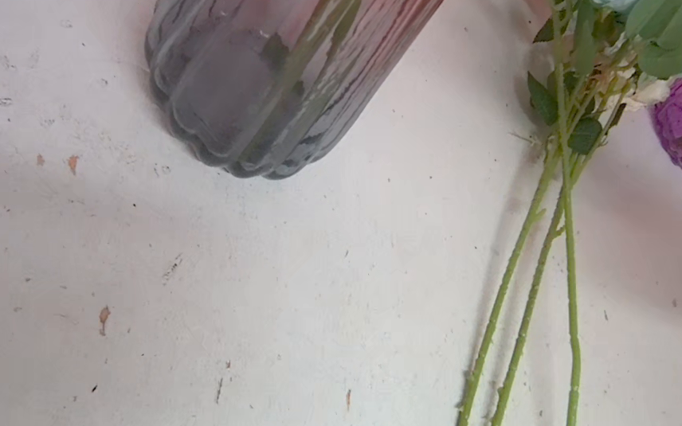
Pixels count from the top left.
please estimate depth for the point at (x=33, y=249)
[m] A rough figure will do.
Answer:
0.21
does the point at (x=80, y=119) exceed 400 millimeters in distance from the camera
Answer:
no
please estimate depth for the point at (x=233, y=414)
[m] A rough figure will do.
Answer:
0.23
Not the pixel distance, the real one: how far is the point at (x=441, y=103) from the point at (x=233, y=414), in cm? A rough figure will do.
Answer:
24
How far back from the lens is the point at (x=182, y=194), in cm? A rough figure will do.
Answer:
25
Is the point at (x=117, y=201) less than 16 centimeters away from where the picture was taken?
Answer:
no
